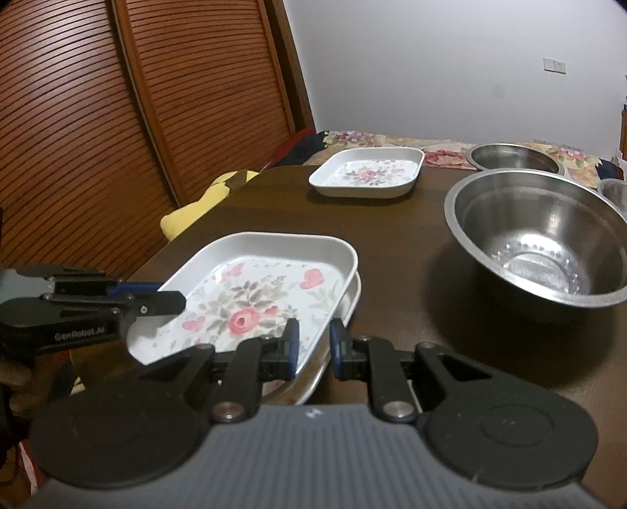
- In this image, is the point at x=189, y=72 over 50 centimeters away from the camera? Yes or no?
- Yes.
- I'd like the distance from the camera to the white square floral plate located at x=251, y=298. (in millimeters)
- I'd estimate 183 millimeters.
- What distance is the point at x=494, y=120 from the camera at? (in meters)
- Depth: 1.530 meters.
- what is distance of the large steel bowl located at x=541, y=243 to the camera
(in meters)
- Looks like 0.203 meters.
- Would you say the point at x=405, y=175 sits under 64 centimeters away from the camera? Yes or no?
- Yes.
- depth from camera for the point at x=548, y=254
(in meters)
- Roughly 0.195 meters.
